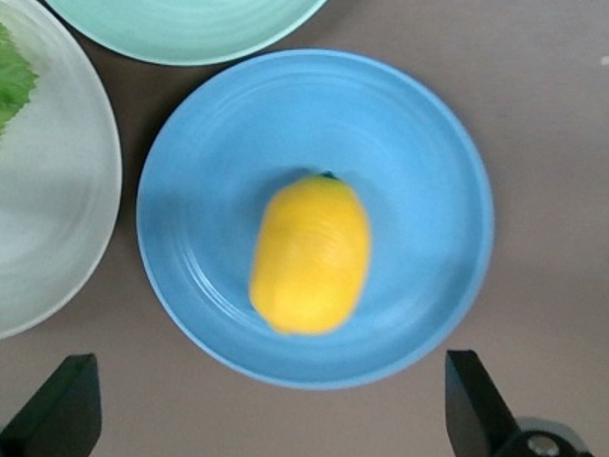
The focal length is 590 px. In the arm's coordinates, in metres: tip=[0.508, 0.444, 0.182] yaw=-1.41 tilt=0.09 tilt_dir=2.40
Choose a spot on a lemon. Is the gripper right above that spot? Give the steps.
Lemon: at (312, 253)
Where the gripper would land: (307, 219)
Offset right in the picture ≈ 0.003 m
Offset up in the picture ≈ -0.016 m
Picture right, in the arm's axes = (cos(yaw), sin(yaw)) = (cos(-1.41), sin(-1.41)) = (0.160, -0.987)
Picture up, in the arm's axes = (-sin(yaw), cos(yaw)) = (0.987, 0.160)
Move = offset right × picture right + offset up × picture up = 0.003 × (0.160, -0.987) + (-0.016) × (0.987, 0.160) = (-0.015, -0.006) m
Goal = tip + move = (0.508, 0.444) + (-0.015, -0.006) = (0.493, 0.438) m
Distance to move = √((-0.015)² + (-0.006)²) = 0.016 m
Lined up (within 0.02 m)? 0.016 < 0.02, so yes
